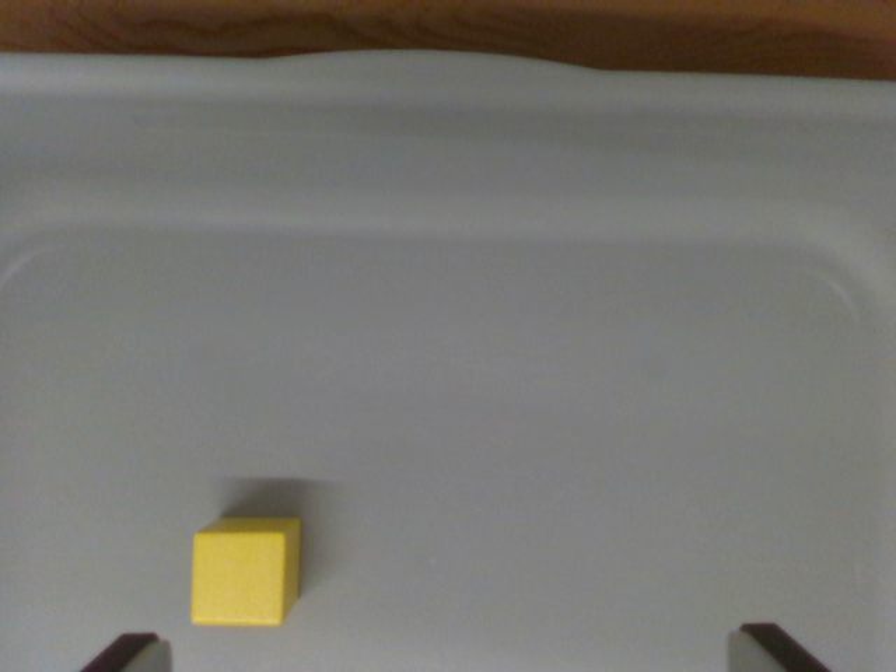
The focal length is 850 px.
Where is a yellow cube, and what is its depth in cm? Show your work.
Pixel: (244, 556)
Edges: (246, 518), (246, 625)
Span in pixels = 625 - 518 = 107 px
Physical span ≈ 5.2 cm
Depth = focal length · physical span / span in pixels = 850 · 5.2 / 107 = 41.3 cm
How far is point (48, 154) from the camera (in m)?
0.451
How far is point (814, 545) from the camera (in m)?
0.461
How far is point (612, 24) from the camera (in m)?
0.468
